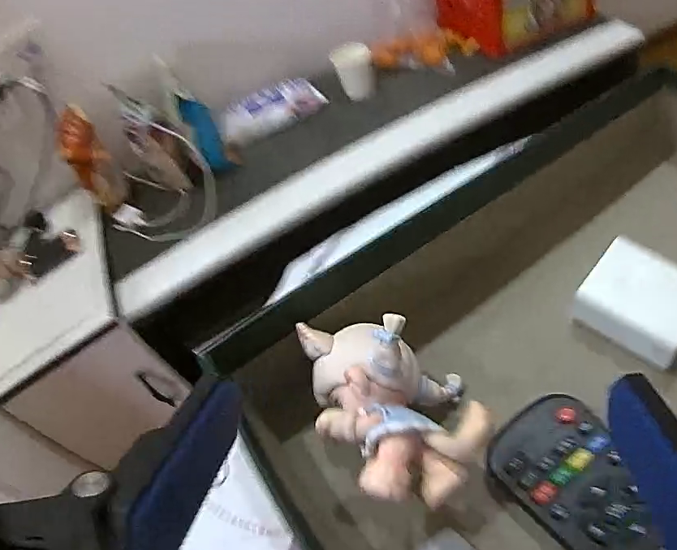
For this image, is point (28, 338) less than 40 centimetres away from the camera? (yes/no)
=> No.
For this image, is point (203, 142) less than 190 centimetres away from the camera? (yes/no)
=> Yes.
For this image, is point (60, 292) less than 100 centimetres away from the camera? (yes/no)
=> Yes.
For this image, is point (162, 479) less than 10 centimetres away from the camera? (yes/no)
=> Yes.
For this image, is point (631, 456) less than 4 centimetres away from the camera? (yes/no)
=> No.
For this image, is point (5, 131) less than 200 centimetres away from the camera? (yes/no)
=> Yes.
